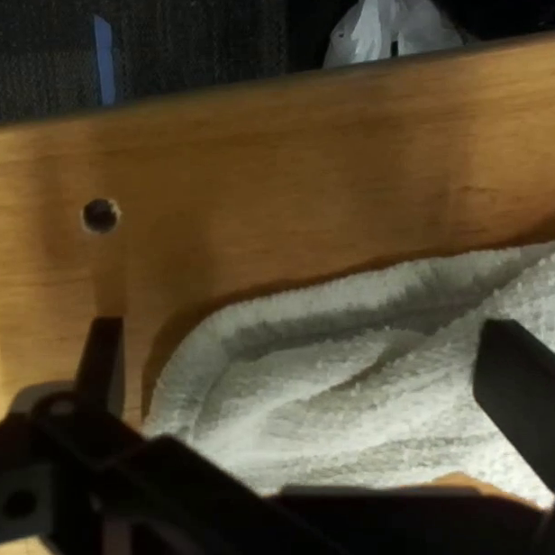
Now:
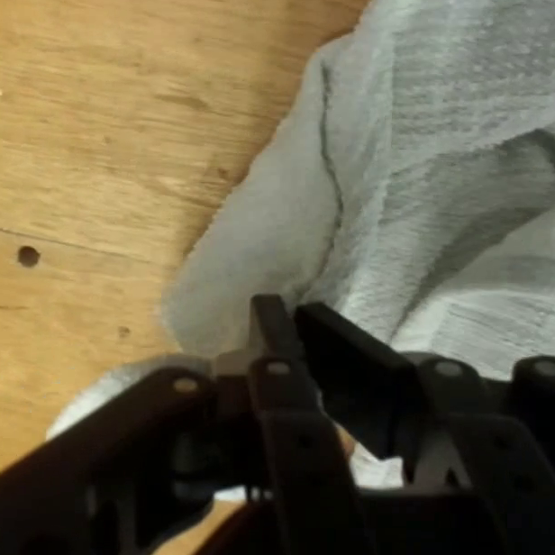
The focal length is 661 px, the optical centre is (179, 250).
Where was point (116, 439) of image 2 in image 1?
on the gripper
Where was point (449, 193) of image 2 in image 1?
out of view
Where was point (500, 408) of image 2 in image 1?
on the gripper
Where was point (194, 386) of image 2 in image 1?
on the gripper
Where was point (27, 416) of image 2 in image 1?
out of view
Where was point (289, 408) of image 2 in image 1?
on the gripper
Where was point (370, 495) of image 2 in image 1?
on the gripper
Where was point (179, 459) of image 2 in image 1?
on the gripper
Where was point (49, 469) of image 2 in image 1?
on the gripper
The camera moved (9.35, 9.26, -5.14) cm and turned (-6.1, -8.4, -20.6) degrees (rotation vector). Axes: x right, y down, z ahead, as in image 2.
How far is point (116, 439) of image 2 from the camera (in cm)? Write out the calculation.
Match in image 1: it moves with the camera, so can't triangulate
Estimated depth ~ 10.4 cm
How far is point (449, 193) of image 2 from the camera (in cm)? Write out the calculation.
Match in image 1: out of view, so can't triangulate
Estimated depth ~ 20.8 cm
